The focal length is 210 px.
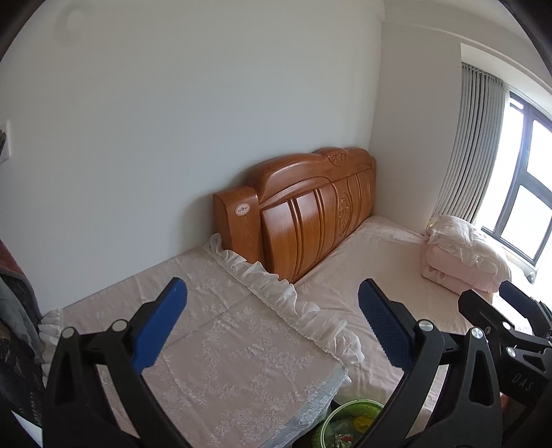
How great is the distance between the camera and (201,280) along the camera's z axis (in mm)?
578

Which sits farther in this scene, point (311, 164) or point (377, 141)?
point (377, 141)

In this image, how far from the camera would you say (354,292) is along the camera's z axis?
97.0cm

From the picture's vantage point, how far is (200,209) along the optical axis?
0.677 metres

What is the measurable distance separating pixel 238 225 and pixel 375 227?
1.251 meters

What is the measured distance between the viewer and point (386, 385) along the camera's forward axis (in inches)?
20.84

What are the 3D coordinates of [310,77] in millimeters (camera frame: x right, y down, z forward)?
(176, -680, 795)

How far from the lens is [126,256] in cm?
52.5

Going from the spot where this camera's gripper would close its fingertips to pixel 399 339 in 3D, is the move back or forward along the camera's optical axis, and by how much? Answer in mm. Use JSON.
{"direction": "back", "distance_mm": 61}

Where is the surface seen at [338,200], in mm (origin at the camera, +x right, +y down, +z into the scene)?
(362, -131, 1123)

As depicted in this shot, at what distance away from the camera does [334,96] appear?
0.986 metres

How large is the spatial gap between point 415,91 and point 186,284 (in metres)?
1.948

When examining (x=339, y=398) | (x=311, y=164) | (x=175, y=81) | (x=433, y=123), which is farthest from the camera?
(x=433, y=123)

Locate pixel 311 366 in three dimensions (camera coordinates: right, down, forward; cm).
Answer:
(8.4, 30.3, 37.5)

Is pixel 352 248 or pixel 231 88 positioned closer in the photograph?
pixel 231 88

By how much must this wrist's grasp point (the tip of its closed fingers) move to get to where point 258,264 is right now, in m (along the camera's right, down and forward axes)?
(-0.041, 0.086, 0.510)

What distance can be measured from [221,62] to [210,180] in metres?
0.391

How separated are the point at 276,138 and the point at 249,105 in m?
0.196

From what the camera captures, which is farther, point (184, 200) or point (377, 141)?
point (377, 141)

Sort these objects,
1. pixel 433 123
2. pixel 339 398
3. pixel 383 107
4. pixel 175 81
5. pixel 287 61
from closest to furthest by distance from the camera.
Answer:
1. pixel 175 81
2. pixel 339 398
3. pixel 287 61
4. pixel 433 123
5. pixel 383 107

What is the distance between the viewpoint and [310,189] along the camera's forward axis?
93.3 cm

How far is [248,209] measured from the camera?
69.6 cm

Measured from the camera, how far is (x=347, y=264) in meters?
1.145

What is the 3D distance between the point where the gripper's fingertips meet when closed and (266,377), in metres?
0.352

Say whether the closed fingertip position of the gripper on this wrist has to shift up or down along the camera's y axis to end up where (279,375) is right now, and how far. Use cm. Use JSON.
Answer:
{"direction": "down", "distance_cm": 27.4}

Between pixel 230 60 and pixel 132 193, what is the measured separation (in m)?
0.501

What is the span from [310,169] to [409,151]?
1.124m
